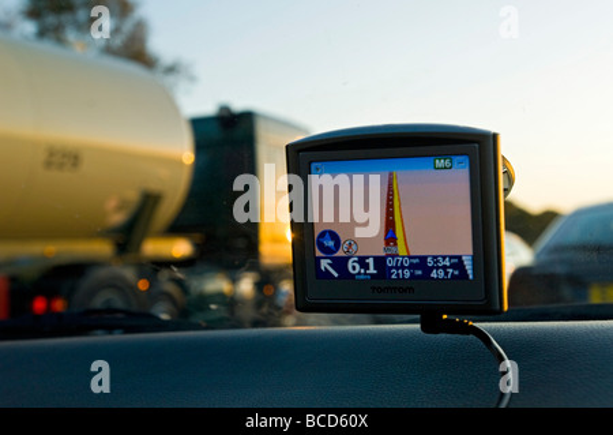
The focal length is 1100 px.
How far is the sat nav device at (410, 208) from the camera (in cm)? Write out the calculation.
Opposite edges: (289, 226), (505, 226)
Real size ≈ 9.1 cm
Apparent size = 505 - 289 = 216 px
Depth = focal length · real size / apparent size = 1100 · 9.1 / 216 = 46.3 cm
